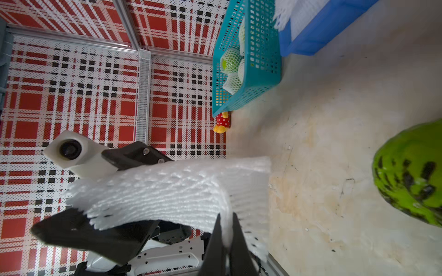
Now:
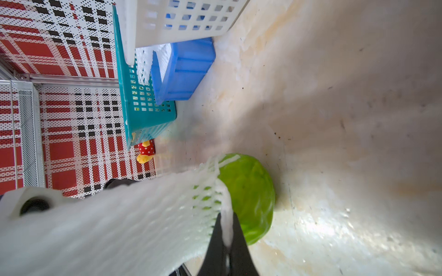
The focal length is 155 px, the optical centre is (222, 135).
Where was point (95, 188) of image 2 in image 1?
[178, 146]
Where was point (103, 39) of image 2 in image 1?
[206, 13]
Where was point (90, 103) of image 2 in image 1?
[183, 75]
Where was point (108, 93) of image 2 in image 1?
[196, 68]
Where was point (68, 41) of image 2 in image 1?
[180, 15]
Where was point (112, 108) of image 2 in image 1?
[198, 82]
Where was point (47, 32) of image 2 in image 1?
[169, 6]
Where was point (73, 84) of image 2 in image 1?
[172, 57]
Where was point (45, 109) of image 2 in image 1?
[153, 75]
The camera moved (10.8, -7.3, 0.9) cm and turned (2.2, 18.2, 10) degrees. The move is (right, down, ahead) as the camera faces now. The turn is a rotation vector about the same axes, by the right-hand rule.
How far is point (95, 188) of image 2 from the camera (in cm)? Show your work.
Match in image 1: (178, 146)
Lens distortion: small
With the camera's turn undone = (178, 146) rotated by (-2.2, -18.2, -10) degrees = (121, 168)
Disparity in x = 121 - 95 = 26 px
Pixels from centre = 121 - 222 = -101 px
Depth = (focal length × move right - pixels from centre × move ahead) / disparity = (155 × 10.8 - (-101) × 0.9) / 26 = (1674 - (-90.9)) / 26 = 1764.9 / 26 = 67.9 cm
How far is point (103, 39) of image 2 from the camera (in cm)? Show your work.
Match in image 1: (206, 13)
Lens distortion: small, but non-square pixels can throw off triangulation
Depth ≈ 57.5 cm
